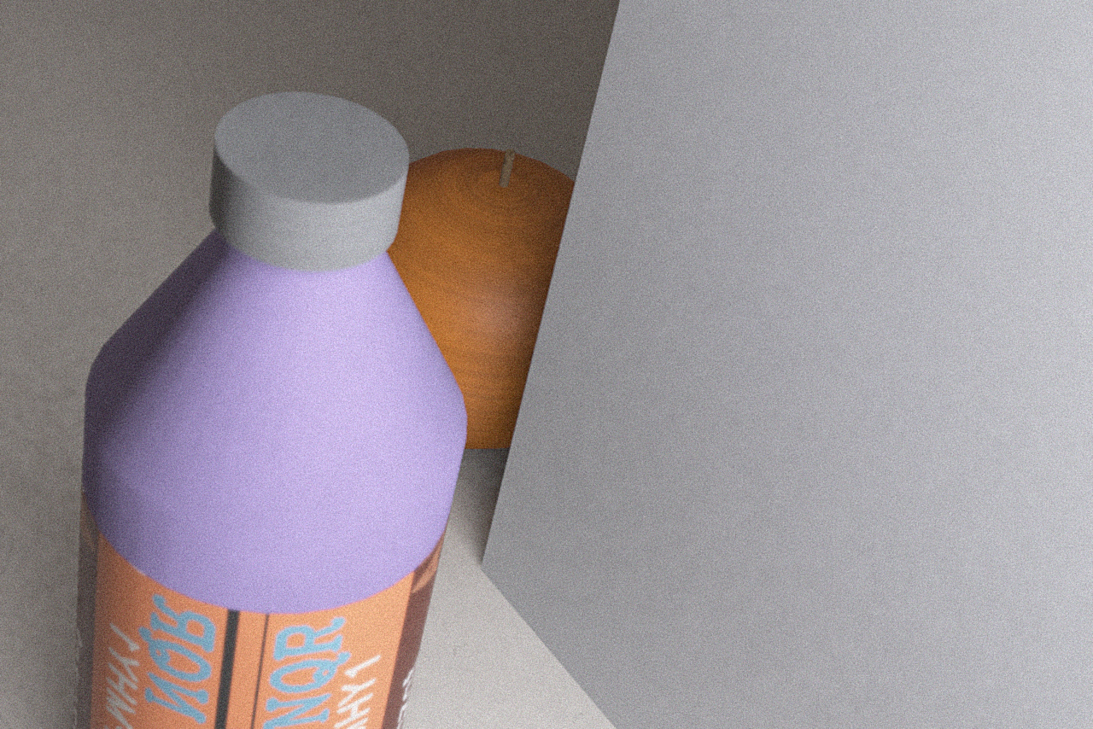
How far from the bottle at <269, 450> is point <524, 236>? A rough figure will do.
175mm
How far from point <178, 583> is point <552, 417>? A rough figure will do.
136mm
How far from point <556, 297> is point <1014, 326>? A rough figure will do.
128mm
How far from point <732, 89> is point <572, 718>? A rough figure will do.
168mm
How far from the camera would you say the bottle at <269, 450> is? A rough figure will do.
286mm
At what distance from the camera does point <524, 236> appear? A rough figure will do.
450mm
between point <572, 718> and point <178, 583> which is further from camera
point <572, 718>
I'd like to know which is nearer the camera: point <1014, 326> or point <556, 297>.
point <1014, 326>
